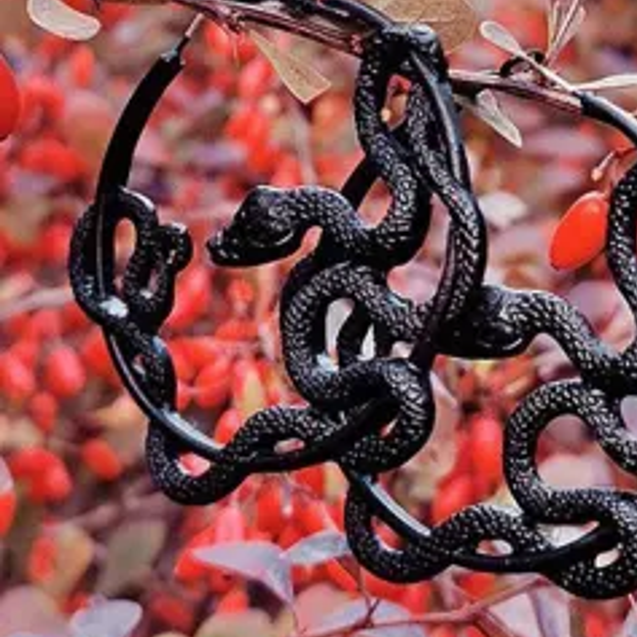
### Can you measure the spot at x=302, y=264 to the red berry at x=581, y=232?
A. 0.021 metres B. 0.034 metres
B. 0.034 metres

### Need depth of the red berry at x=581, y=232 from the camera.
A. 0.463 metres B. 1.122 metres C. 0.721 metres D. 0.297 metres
D. 0.297 metres

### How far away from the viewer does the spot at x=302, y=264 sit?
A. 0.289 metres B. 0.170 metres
A. 0.289 metres

